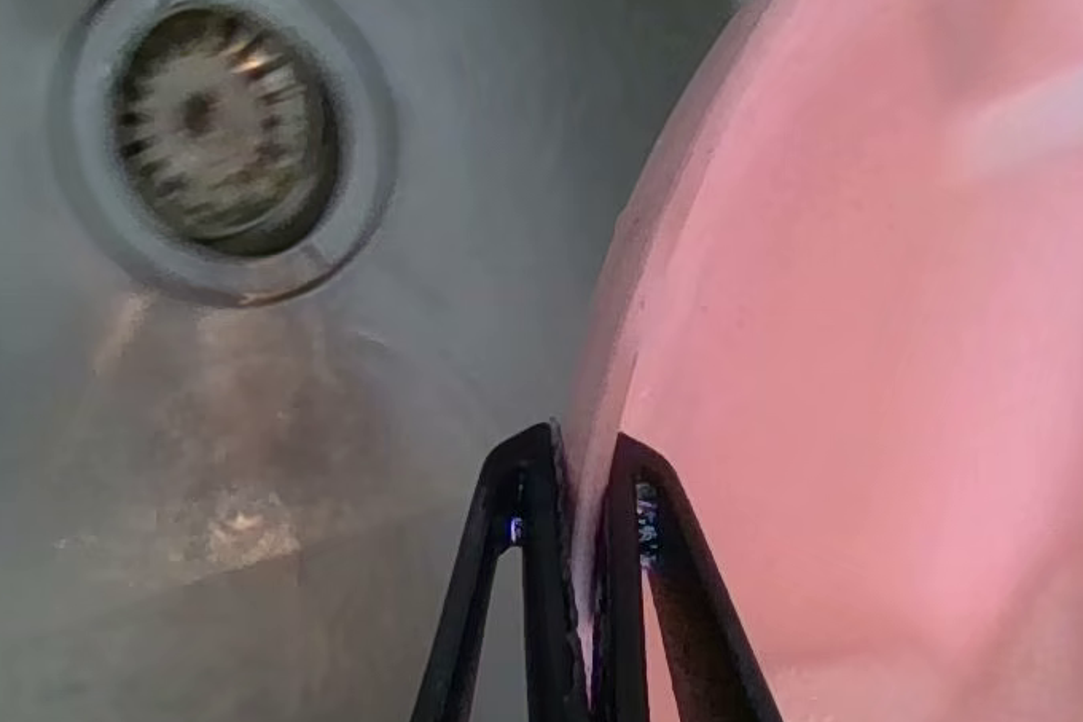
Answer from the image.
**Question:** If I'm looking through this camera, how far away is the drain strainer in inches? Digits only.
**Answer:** 14.3

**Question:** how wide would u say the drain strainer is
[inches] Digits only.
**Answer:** 3.3

